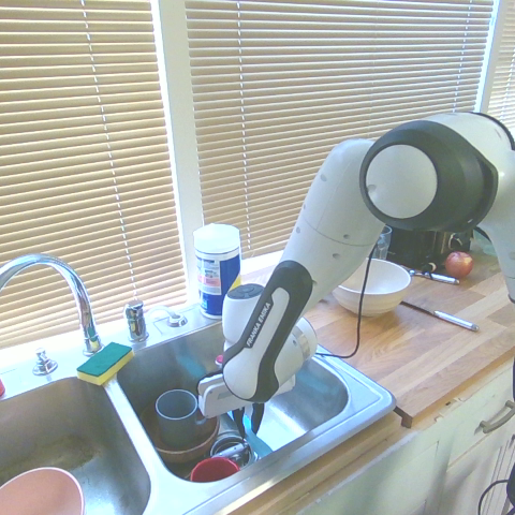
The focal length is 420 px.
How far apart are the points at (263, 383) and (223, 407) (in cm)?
22.4
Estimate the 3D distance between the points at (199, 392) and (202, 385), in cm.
1.5
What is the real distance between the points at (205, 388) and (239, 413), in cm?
11.1
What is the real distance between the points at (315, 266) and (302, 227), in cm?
5.6
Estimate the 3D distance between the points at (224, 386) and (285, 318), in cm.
28.8
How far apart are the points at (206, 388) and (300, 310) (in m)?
0.311
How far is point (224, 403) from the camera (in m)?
0.815
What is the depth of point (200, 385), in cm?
79.4
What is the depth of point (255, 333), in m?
0.612
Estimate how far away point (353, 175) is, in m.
0.501
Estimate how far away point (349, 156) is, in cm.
50.5
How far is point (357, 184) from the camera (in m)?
0.501
